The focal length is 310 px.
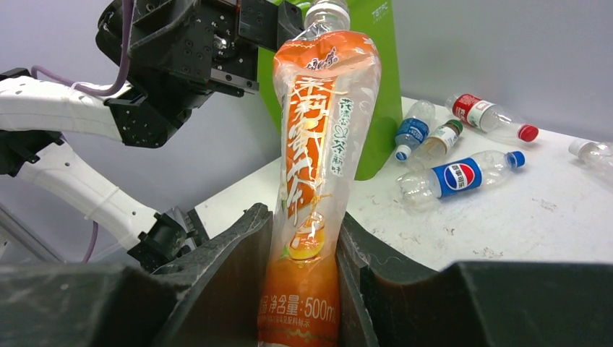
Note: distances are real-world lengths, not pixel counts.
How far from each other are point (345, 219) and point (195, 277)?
6.7 cm

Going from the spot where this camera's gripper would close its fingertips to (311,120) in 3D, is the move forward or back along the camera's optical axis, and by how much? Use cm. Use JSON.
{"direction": "back", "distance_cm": 1.9}

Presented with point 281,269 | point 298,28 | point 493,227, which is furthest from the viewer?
point 493,227

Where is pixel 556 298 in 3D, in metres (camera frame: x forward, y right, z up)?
(0.031, 0.025, -0.013)

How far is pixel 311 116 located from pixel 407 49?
0.862m

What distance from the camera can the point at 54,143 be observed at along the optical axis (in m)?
0.461

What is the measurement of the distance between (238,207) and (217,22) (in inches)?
21.83

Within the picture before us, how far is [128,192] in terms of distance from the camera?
2.538ft

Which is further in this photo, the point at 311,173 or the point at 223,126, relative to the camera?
the point at 223,126

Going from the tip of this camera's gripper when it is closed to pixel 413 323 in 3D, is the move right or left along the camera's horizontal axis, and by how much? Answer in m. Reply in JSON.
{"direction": "right", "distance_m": 0.020}

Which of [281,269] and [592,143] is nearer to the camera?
[281,269]

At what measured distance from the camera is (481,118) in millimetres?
684

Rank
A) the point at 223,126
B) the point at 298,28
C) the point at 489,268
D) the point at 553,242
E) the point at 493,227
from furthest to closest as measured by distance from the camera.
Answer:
the point at 223,126 → the point at 493,227 → the point at 553,242 → the point at 298,28 → the point at 489,268

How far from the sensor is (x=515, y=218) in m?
0.506

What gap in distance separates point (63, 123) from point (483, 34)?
783 millimetres

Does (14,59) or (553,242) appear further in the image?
(14,59)

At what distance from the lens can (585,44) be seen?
0.535 m

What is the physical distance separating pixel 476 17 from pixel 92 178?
0.802 metres

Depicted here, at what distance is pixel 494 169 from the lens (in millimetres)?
566

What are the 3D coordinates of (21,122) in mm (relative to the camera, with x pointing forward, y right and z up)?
(391, -357, 64)

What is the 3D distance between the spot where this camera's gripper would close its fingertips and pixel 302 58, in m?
0.078

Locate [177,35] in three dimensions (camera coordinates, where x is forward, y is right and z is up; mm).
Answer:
(204, -83, 90)

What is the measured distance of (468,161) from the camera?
1.870ft

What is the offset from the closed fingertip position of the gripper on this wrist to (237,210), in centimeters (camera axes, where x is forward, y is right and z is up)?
(61.6, -16.0, -7.3)

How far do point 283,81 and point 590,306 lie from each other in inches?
5.75

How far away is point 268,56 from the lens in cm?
60.1

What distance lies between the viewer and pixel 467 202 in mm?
564
